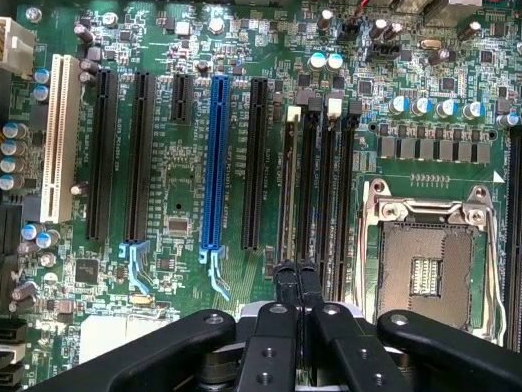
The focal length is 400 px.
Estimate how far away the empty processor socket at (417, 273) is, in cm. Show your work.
Physical size ≈ 4.9 cm
Endpoints: (380, 271), (469, 277)
Size in the image = √((469 - 380)² + (277 - 271)²) = 89 px
Distance from the camera = focal length × physical size / size in the image = 400 × 4.9 / 89 = 22.0 cm
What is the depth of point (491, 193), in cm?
21.4
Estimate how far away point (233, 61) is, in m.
0.214
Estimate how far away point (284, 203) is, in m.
0.210
